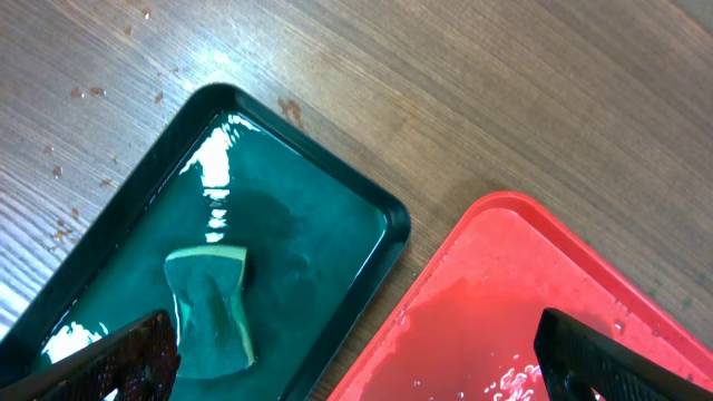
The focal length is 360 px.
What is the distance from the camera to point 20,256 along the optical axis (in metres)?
0.264

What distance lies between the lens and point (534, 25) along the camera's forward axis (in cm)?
34.9

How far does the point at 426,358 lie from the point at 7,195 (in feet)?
1.148

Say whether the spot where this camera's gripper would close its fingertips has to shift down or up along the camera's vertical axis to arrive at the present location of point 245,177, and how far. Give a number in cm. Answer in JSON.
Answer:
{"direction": "up", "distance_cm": 5.3}

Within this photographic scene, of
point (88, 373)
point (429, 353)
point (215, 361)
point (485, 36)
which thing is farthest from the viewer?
point (485, 36)

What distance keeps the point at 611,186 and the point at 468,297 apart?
0.183 m

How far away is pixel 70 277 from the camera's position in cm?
25.5

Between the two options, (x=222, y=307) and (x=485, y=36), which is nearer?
(x=222, y=307)

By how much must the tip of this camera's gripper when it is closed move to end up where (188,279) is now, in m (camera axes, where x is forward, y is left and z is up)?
(0.167, 0.122, -0.023)

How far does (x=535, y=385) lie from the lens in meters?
0.320

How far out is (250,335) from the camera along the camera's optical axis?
279mm

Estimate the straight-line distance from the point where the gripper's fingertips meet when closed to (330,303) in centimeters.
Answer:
20.8

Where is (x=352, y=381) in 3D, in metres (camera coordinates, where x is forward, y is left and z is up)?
(0.296, 0.004, -0.148)

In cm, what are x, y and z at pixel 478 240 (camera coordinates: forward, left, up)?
(32.1, -10.7, -3.4)

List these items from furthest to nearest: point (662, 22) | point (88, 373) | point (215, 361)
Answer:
1. point (662, 22)
2. point (215, 361)
3. point (88, 373)

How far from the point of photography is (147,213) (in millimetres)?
279

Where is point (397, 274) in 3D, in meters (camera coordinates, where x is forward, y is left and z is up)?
(0.309, -0.034, -0.063)

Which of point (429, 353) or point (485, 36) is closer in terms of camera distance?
point (429, 353)

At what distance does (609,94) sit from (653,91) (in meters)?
0.051

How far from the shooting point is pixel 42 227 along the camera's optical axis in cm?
26.8

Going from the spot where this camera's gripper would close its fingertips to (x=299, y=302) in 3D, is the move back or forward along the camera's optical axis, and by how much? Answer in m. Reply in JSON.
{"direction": "forward", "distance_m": 0.197}

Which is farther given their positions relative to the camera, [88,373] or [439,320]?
[439,320]

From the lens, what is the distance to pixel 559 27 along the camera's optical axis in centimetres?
35.3

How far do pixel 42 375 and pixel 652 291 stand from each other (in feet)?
1.471

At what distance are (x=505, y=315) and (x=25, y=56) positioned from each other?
44.5 centimetres

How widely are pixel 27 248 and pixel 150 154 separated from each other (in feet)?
0.388

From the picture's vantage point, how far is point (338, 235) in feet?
0.985
